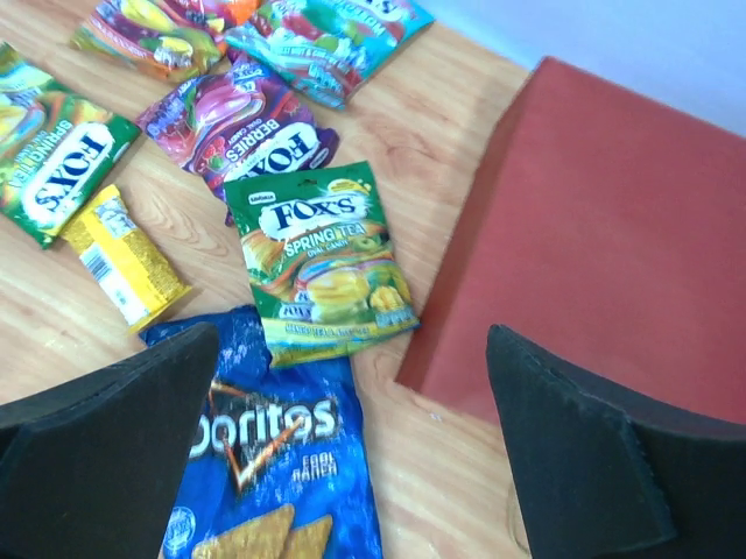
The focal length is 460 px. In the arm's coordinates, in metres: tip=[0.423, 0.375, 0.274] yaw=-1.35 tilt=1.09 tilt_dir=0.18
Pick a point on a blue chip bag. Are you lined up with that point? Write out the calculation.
Blue chip bag: at (278, 465)
Where the gripper would land, going straight down: (343, 361)
Gap right in the picture ≈ -0.051 m
Gap up in the picture ≈ -0.082 m
Picture right, in the arm's axes = (cos(yaw), sin(yaw)) = (cos(-1.35), sin(-1.35)) = (0.219, -0.976)
Picture up, in the arm's axes = (-sin(yaw), cos(yaw)) = (0.976, 0.219)
Move = gap right × picture right + gap up × picture up = -0.051 × (0.219, -0.976) + (-0.082) × (0.976, 0.219) = (-0.091, 0.032) m
Target = tip + move = (0.423, 0.375) + (-0.091, 0.032) = (0.332, 0.407) m
Distance to move = √((-0.091)² + 0.032²) = 0.096 m
Lined up (within 0.02 m)? 0.096 ≥ 0.02, so no
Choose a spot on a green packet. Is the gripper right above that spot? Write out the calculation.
Green packet: at (330, 290)
Where the gripper would land, going straight down: (343, 361)
Gap right in the picture ≈ -0.011 m
Gap up in the picture ≈ 0.056 m
Picture right, in the arm's axes = (cos(yaw), sin(yaw)) = (cos(-1.35), sin(-1.35)) = (0.219, -0.976)
Picture up, in the arm's axes = (-sin(yaw), cos(yaw)) = (0.976, 0.219)
Move = gap right × picture right + gap up × picture up = -0.011 × (0.219, -0.976) + 0.056 × (0.976, 0.219) = (0.052, 0.023) m
Target = tip + move = (0.423, 0.375) + (0.052, 0.023) = (0.475, 0.398) m
Distance to move = √(0.052² + 0.023²) = 0.057 m
Lined up (within 0.02 m)? 0.057 ≥ 0.02, so no
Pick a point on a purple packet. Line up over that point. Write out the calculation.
Purple packet: at (234, 125)
Where the gripper would land, going straight down: (343, 361)
Gap right in the picture ≈ -0.096 m
Gap up in the picture ≈ 0.200 m
Picture right, in the arm's axes = (cos(yaw), sin(yaw)) = (cos(-1.35), sin(-1.35)) = (0.219, -0.976)
Picture up, in the arm's axes = (-sin(yaw), cos(yaw)) = (0.976, 0.219)
Move = gap right × picture right + gap up × picture up = -0.096 × (0.219, -0.976) + 0.200 × (0.976, 0.219) = (0.174, 0.137) m
Target = tip + move = (0.423, 0.375) + (0.174, 0.137) = (0.597, 0.512) m
Distance to move = √(0.174² + 0.137²) = 0.221 m
Lined up before moving (within 0.02 m)? 0.221 ≥ 0.02, so no
